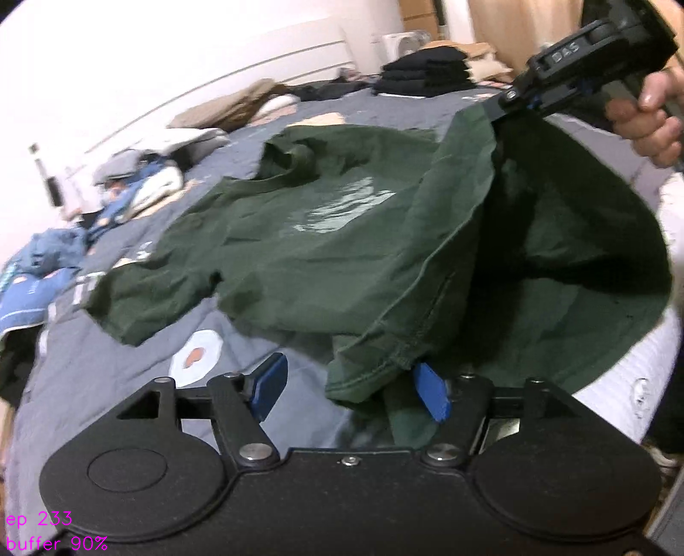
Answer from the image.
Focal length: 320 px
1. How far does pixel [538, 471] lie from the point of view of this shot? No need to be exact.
About 5 centimetres
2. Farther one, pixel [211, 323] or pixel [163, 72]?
Pixel [163, 72]
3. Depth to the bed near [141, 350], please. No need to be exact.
About 31 centimetres
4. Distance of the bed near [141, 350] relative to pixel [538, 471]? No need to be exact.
About 39 centimetres
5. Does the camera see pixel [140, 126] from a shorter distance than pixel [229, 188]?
No
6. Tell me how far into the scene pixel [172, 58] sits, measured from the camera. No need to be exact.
About 122 centimetres
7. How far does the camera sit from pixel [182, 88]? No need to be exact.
About 133 centimetres
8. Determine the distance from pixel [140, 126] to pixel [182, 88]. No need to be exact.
About 31 centimetres
